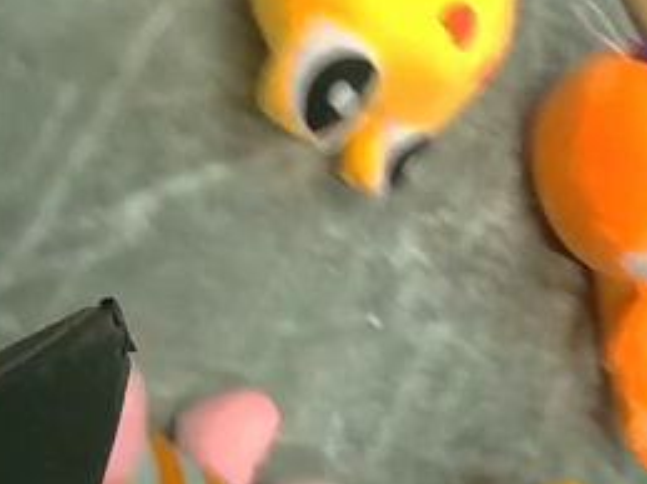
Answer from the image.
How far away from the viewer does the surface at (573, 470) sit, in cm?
Seen from the camera, the surface at (573, 470) lies at a depth of 51.7 centimetres.

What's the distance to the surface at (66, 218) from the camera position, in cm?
The z-distance from the camera to the surface at (66, 218) is 31.9 centimetres.

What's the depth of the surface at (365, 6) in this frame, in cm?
The surface at (365, 6) has a depth from the camera of 30.9 centimetres.

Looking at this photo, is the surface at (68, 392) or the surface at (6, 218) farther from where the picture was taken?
Ranking the surface at (68, 392) and the surface at (6, 218) by depth, the farther comes out as the surface at (6, 218).

